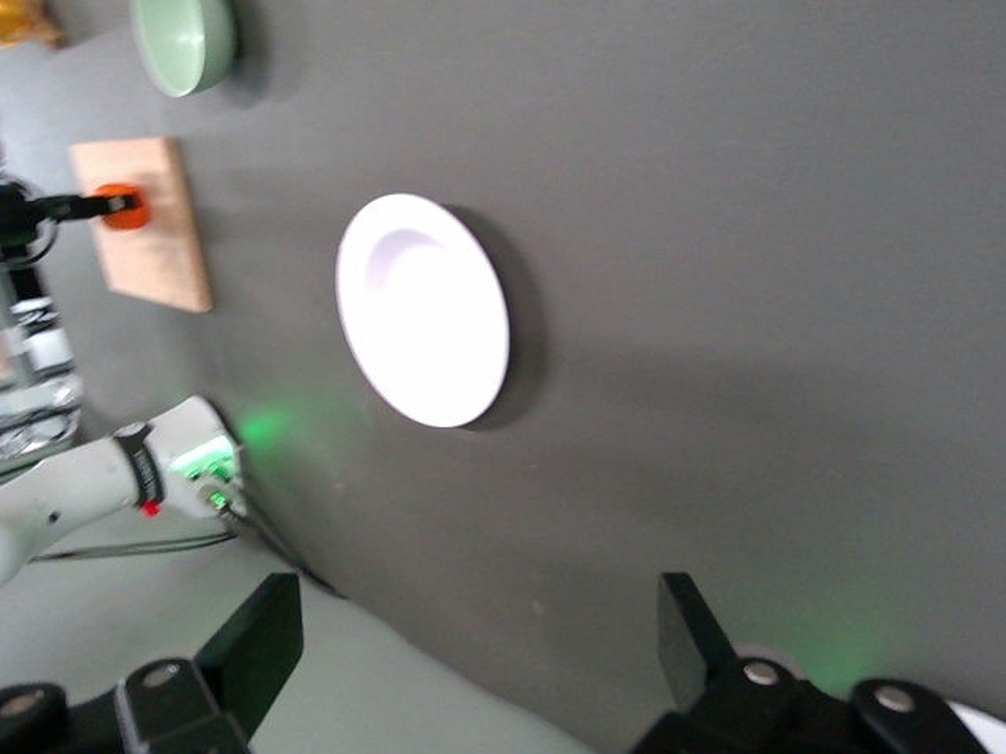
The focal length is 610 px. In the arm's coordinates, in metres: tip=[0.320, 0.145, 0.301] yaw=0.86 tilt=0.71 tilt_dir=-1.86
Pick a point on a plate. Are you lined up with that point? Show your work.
Plate: pixel (425, 318)
Going straight down, the gripper lands at: (782, 326)
Offset right in the image ≈ -0.322 m
Offset up in the image ≈ -0.049 m
Image right, in the arm's axes = (cos(yaw), sin(yaw)) = (cos(0.86), sin(0.86)) = (0.652, 0.758)
Image up, in the arm's axes = (-sin(yaw), cos(yaw)) = (-0.758, 0.652)
Move = offset right · image right + offset up · image up = -0.322 · (0.652, 0.758) + (-0.049) · (-0.758, 0.652) = (-0.173, -0.276) m
Goal = tip + move = (0.320, 0.145) + (-0.173, -0.276) = (0.147, -0.131) m
Distance to move = √((-0.173)² + (-0.276)²) = 0.326 m
Lined up (within 0.02 m)? 0.326 ≥ 0.02, so no
